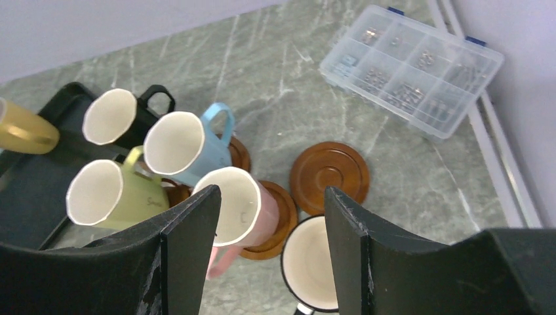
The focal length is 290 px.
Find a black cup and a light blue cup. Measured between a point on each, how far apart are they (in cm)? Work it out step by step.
Black cup: at (120, 118), depth: about 38.6 cm
Light blue cup: at (186, 151), depth: about 40.0 cm
Gap in the image plane: about 9.6 cm
Depth gap = 40.0 - 38.6 = 1.4 cm
Total distance = sqrt(gap in the image plane^2 + depth gap^2) = sqrt(9.6^2 + 1.4^2) = 9.7 cm
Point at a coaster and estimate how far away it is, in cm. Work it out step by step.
Position in the image: (329, 165)
Edge pixels: (290, 186), (367, 165)
Apparent size = sqrt((367 - 290)^2 + (186 - 165)^2) = 80 px
Real size: about 10.9 cm
Depth = focal length * real size / apparent size = 290 * 10.9 / 80 = 39.5 cm
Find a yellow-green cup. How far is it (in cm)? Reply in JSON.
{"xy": [128, 196], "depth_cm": 34.5}
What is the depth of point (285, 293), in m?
0.366
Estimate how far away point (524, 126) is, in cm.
35.7
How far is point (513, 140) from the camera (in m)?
0.382
